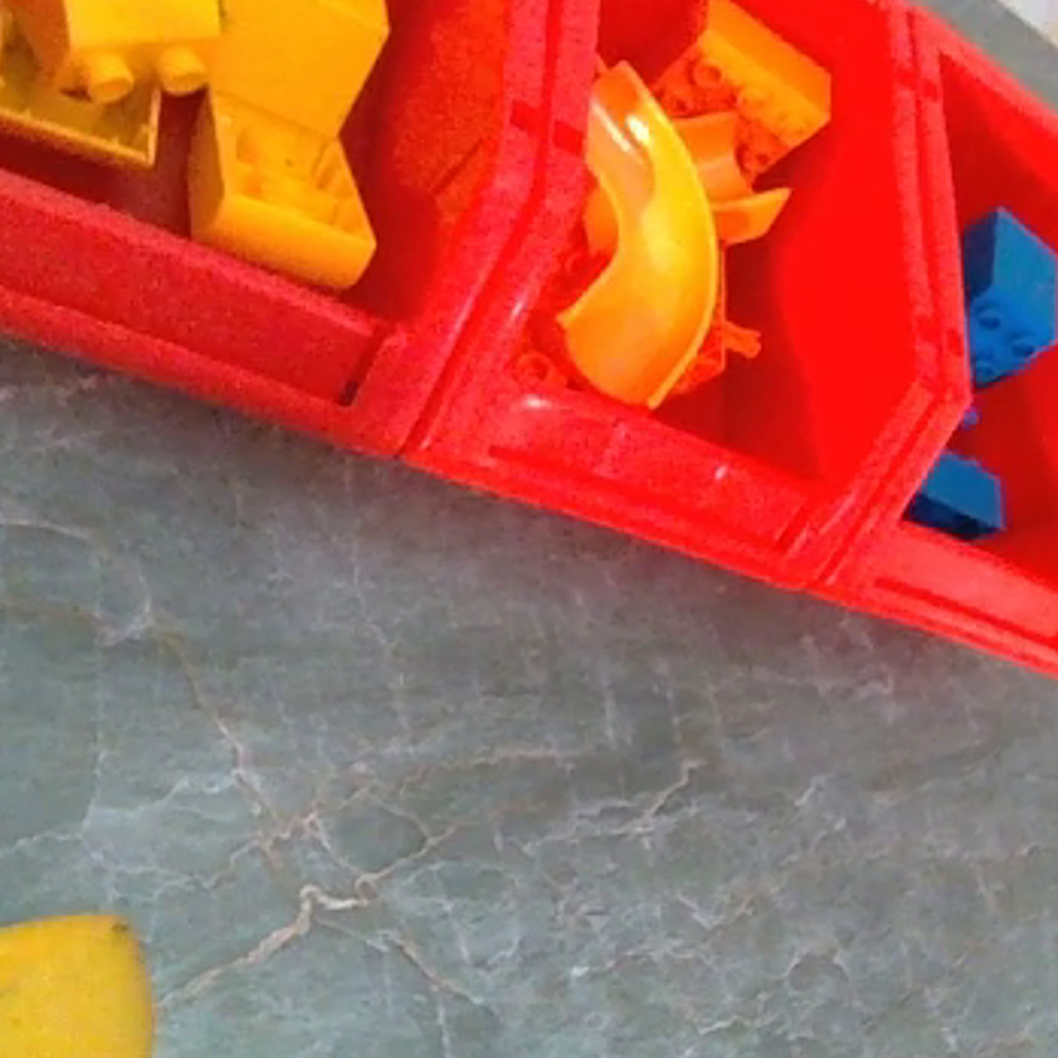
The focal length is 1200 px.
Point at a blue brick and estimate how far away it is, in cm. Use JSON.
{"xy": [1007, 262], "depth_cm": 37.8}
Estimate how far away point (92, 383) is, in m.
0.25
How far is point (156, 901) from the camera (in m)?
0.23
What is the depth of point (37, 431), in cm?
24.0
